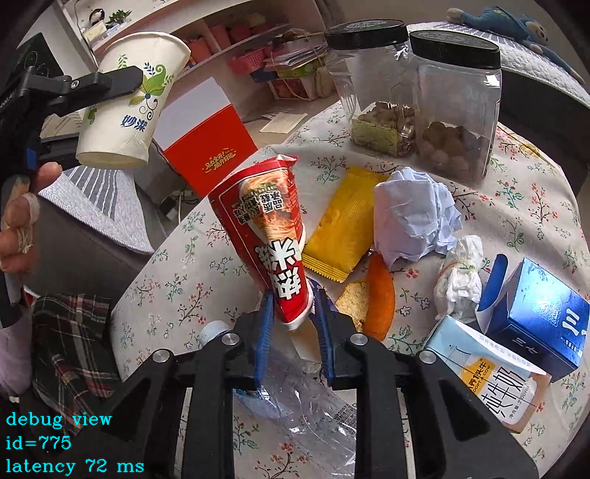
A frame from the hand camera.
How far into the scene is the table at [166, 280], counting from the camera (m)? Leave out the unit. 0.277
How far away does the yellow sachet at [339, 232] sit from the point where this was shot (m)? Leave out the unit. 0.203
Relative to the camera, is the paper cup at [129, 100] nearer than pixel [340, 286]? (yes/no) Yes.
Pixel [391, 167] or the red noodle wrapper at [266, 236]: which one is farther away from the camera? pixel [391, 167]
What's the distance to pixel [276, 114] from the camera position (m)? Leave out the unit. 1.041
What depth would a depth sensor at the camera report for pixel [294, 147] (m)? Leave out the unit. 0.319
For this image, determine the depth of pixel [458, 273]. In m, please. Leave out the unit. 0.132
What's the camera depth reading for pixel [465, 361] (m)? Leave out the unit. 0.099
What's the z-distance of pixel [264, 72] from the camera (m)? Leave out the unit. 0.976
